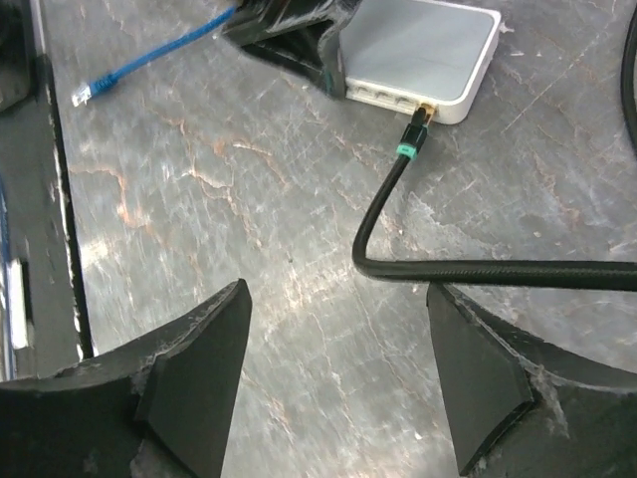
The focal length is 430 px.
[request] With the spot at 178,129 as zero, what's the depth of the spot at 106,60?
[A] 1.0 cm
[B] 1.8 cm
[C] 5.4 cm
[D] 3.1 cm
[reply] [C]
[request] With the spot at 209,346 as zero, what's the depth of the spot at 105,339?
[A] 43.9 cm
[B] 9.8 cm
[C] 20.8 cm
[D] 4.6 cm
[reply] [C]
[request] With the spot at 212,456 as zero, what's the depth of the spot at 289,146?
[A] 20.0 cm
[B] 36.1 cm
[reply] [A]
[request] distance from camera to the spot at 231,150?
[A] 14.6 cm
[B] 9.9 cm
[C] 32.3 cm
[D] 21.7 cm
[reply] [C]
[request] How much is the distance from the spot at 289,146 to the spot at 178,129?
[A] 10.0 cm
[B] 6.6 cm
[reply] [A]
